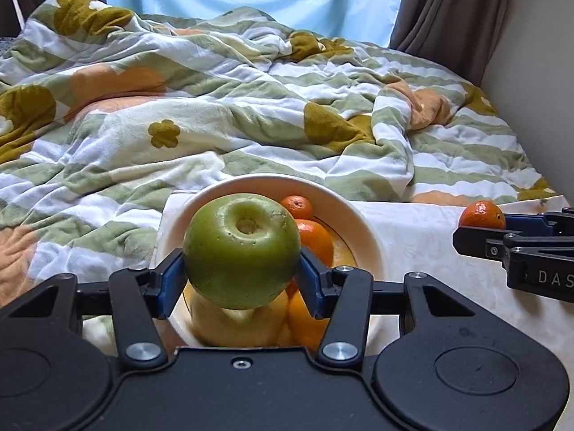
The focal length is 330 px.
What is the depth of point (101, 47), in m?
0.766
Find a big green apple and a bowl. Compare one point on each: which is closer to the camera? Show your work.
Big green apple: pixel (242, 245), depth ≈ 11.6 cm
Bowl: pixel (357, 247), depth ≈ 29.0 cm
Compare the depths: 11.6 < 29.0
Closer to the camera: big green apple
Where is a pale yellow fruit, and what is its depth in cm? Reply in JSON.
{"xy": [220, 328], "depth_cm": 20.0}
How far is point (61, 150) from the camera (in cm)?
64.3
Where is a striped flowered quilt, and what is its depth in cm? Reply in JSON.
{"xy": [48, 164], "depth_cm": 61.5}
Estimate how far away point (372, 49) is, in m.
1.077
